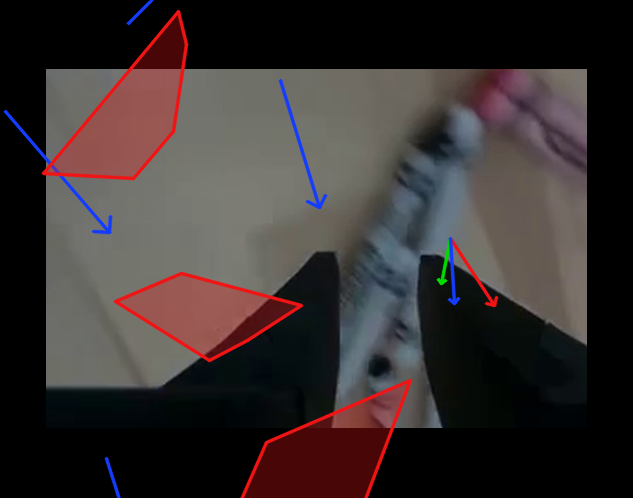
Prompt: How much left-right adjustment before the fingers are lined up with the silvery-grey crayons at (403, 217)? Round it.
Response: Right: 1 centimetre

